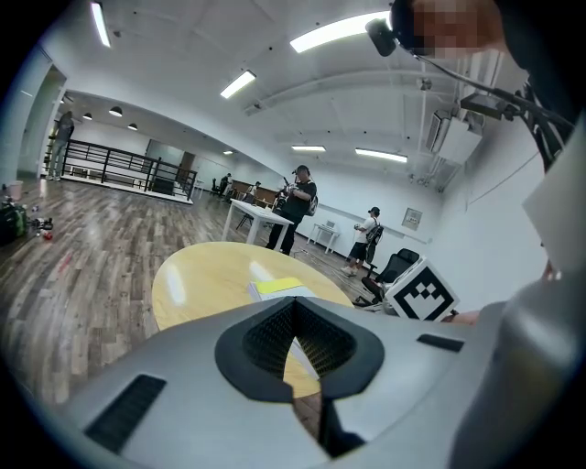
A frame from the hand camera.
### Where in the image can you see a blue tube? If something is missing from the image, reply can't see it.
can't see it

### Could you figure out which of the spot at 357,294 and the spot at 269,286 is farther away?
the spot at 357,294

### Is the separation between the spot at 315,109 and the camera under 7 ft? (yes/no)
no

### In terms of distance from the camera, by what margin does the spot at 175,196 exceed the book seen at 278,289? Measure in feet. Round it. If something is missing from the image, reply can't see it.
10 ft

